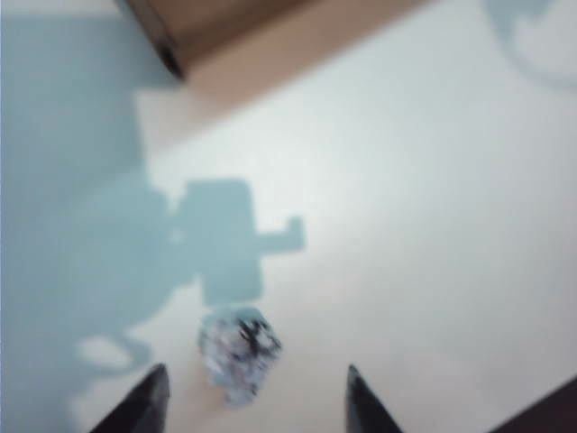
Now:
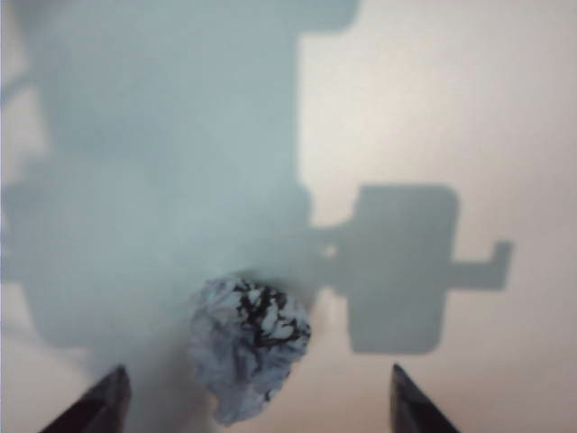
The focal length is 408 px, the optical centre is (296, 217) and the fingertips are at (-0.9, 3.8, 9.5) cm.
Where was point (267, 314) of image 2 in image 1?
[260, 333]
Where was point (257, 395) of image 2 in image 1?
[249, 391]
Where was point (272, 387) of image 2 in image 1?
[259, 385]
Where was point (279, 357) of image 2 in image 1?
[263, 363]
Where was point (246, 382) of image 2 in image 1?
[243, 383]
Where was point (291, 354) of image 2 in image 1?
[272, 360]
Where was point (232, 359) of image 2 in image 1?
[234, 368]
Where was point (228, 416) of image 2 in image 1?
[232, 407]
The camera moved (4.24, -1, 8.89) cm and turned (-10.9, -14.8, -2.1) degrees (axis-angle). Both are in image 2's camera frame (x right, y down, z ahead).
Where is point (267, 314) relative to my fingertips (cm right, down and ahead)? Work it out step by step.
Match in image 1: (260, 333)
Lens distortion: small
With the camera's turn undone = (260, 333) rotated by (10.9, 14.8, 2.1) degrees = (363, 253)
Shift in x = 363 − 267 = 96 px
Pixels from centre = 363 − 296 = 67 px
Depth = (focal length × move right − pixels from centre × move ahead) ÷ shift = (408 × 4.24 − 67 × 8.89) ÷ 96 = (1729.92 − 595.63) ÷ 96 = 1134.29 ÷ 96 = 11.8 cm
Right of the camera = (x − centre x) × depth ÷ focal length = (267 − 296) × 11.8 ÷ 408 = -0.8 cm
Down from the camera = (y − centre y) × depth ÷ focal length = (314 − 217) × 11.8 ÷ 408 = 2.8 cm
From the fingertips = (right, down, depth) − fingertips = (-0.8, 2.8, 11.8) − (-0.9, 3.8, 9.5) = (0.1, -1.0, 2.3) cm
Would the fingertips close on that exact spot? no
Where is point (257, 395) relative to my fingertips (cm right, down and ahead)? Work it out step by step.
Match in image 1: (249, 391)
Lens distortion: small
With the camera's turn undone = (249, 391) rotated by (10.9, 14.8, 2.1) degrees = (350, 305)
Shift in x = 350 − 257 = 93 px
Pixels from centre = 350 − 296 = 54 px
Depth = (focal length × move right − pixels from centre × move ahead) ÷ shift = (408 × 4.24 − 54 × 8.89) ÷ 93 = (1729.92 − 480.06) ÷ 93 = 1249.86 ÷ 93 = 13.4 cm
Right of the camera = (x − centre x) × depth ÷ focal length = (257 − 296) × 13.4 ÷ 408 = -1.3 cm
Down from the camera = (y − centre y) × depth ÷ focal length = (395 − 217) × 13.4 ÷ 408 = 5.8 cm
From the fingertips = (right, down, depth) − fingertips = (-1.3, 5.8, 13.4) − (-0.9, 3.8, 9.5) = (-0.4, 2.0, 3.9) cm
Would the fingertips close on that exact spot? no
